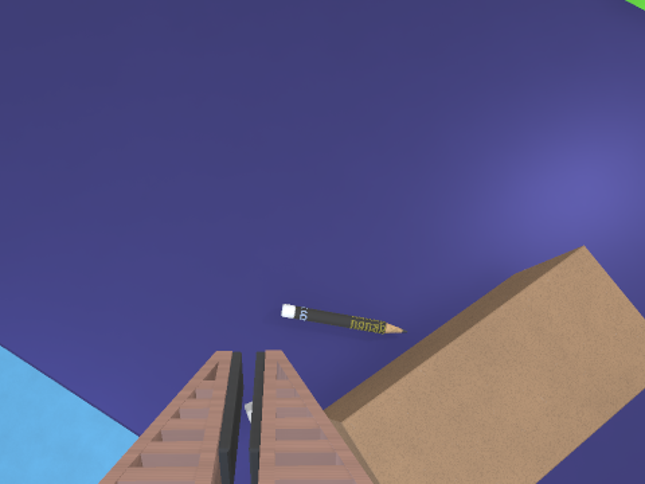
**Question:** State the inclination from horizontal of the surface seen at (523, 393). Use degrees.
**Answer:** 0°

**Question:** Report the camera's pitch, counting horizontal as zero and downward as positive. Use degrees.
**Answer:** 70°

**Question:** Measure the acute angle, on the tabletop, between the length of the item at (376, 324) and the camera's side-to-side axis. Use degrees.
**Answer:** 8°

